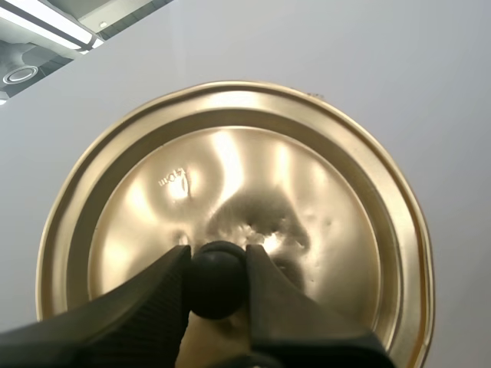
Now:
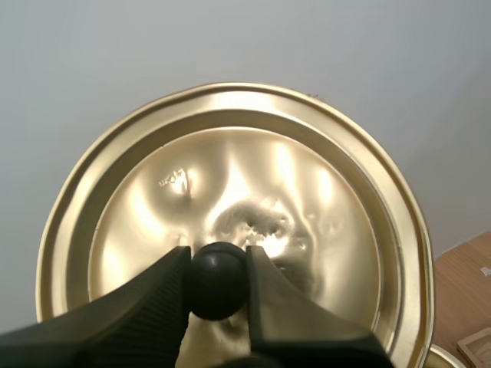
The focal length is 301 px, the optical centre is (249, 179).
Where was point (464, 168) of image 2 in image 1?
out of view
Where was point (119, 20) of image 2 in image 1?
hidden
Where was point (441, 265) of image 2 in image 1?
out of view
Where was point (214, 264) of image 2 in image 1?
moved
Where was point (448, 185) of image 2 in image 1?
out of view
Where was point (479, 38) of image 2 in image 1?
out of view
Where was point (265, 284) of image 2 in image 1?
on the gripper
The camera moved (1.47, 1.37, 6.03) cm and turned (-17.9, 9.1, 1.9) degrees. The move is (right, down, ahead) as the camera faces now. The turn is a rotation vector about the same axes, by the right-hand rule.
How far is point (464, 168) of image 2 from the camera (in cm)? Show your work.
In image 1: out of view, so can't triangulate
Depth by eye ≈ 48.0 cm
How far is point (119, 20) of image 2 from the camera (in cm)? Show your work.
In image 1: hidden, so can't triangulate
Depth by eye ≈ 25.2 cm
